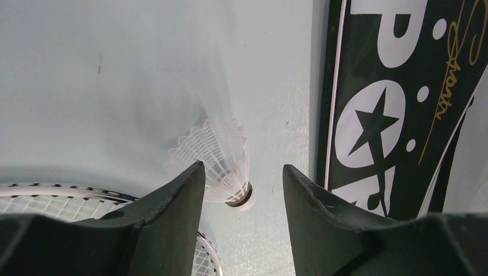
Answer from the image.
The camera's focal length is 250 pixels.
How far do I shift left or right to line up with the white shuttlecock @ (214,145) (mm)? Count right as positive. -23
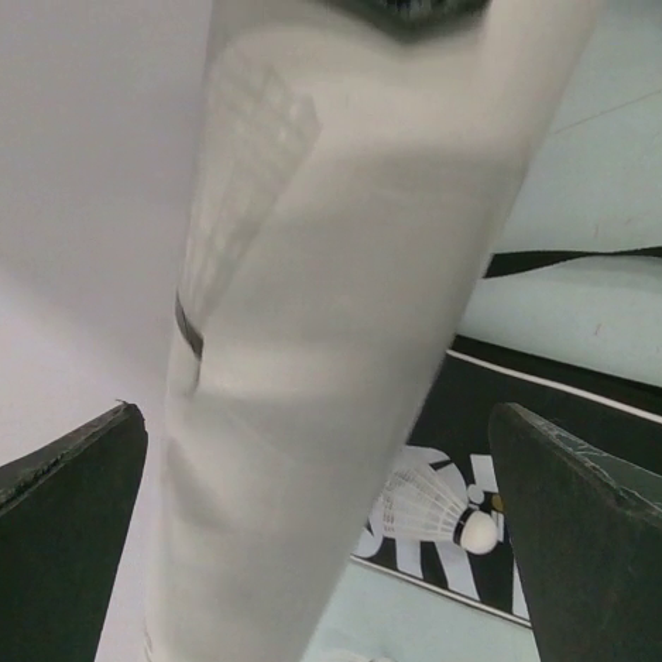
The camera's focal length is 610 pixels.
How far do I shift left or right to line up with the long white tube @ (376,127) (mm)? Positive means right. 11
